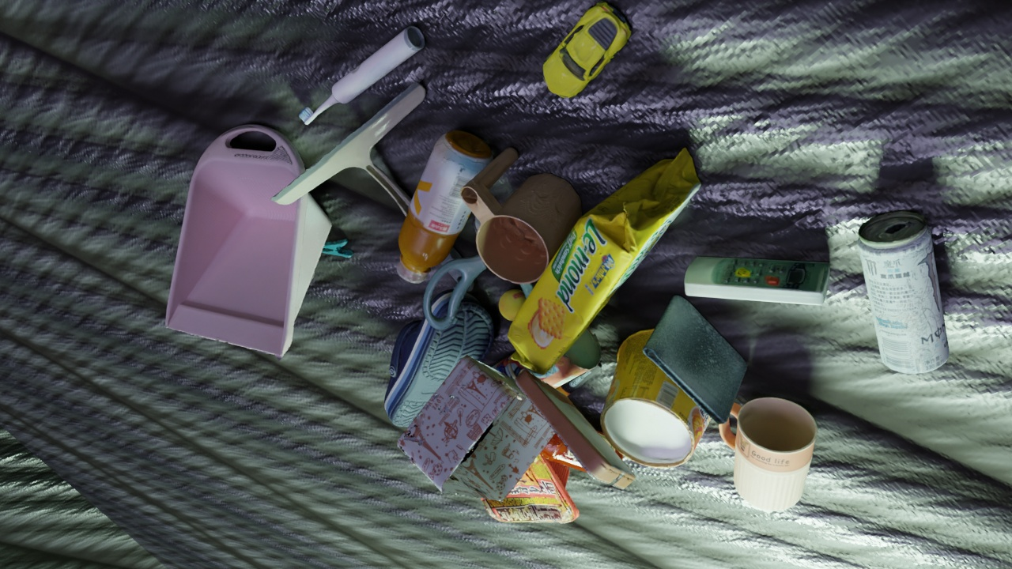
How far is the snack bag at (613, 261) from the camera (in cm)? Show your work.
Endpoints: (682, 149), (515, 361)
True size ≈ 27.6 cm
Size in the image = √((682 - 515)² + (361 - 149)²) = 270 px
Focal length ≈ 730 px
Distance = focal length · true size / size in the image = 730 · 27.6 / 270 = 74.6 cm
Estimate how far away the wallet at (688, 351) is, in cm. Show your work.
Endpoints: (657, 323), (735, 399)
True size ≈ 11.9 cm
Size in the image = √((735 - 657)² + (399 - 323)²) = 109 px
Distance = focal length · true size / size in the image = 730 · 11.9 / 109 = 79.7 cm
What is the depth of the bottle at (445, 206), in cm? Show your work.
Endpoints: (470, 133), (412, 283)
True size ≈ 18.6 cm
Size in the image = √((470 - 412)² + (283 - 133)²) = 161 px
Distance = focal length · true size / size in the image = 730 · 18.6 / 161 = 84.3 cm
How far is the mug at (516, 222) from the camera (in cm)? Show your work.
Endpoints: (562, 178), (496, 276)
True size ≈ 12.7 cm
Size in the image = √((562 - 496)² + (276 - 178)²) = 118 px
Distance = focal length · true size / size in the image = 730 · 12.7 / 118 = 78.6 cm
